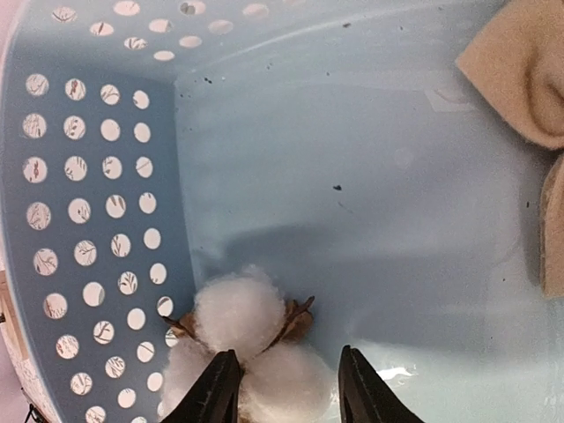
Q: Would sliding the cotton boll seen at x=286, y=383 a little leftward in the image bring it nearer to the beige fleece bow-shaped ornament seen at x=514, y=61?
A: no
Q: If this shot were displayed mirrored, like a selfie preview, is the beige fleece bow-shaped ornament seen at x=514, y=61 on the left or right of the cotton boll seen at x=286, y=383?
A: left
